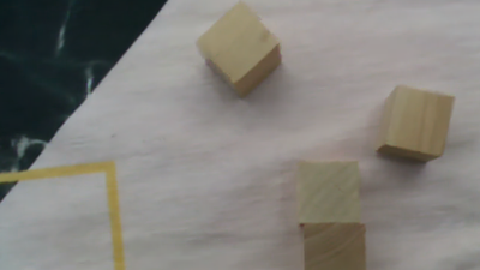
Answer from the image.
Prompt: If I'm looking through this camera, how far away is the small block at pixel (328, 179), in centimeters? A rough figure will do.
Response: Roughly 26 cm

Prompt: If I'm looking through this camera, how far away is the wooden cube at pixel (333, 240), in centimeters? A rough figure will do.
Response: Roughly 26 cm

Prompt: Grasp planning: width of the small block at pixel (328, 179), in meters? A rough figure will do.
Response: Roughly 0.03 m

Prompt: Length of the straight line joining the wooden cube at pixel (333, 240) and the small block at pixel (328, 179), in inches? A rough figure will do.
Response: Roughly 1 in

